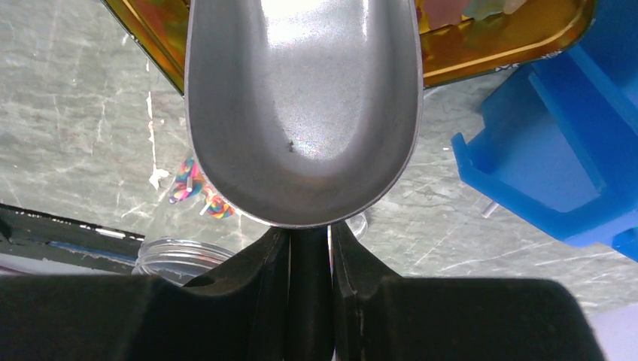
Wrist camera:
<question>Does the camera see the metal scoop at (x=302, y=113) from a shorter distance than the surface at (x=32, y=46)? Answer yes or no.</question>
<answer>yes</answer>
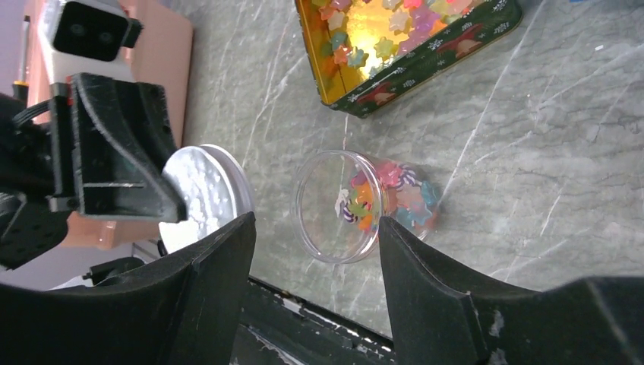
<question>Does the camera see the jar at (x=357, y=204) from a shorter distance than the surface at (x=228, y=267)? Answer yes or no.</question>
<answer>no</answer>
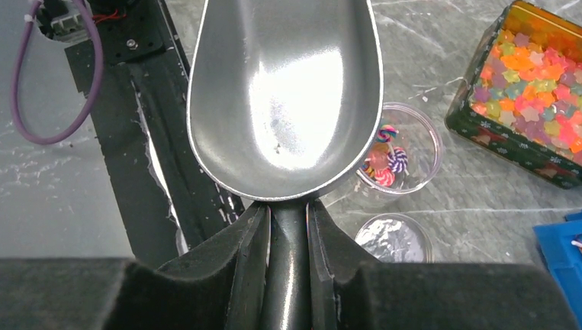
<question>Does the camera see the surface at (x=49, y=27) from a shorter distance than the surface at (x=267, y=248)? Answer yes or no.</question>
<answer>no</answer>
